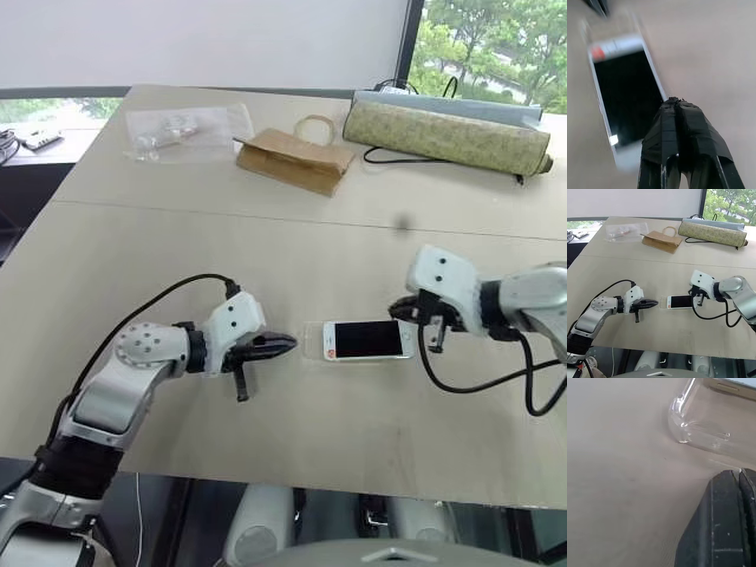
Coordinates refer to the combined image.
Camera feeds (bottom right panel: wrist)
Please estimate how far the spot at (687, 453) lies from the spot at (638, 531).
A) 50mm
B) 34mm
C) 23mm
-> B
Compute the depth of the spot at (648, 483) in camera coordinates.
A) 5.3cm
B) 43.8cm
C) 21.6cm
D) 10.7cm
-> D
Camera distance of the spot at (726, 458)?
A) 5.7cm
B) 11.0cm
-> B
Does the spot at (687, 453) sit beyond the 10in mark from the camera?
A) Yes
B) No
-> B
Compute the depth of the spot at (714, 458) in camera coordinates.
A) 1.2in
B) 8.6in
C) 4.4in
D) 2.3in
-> C
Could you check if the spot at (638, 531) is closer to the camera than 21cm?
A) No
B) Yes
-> B
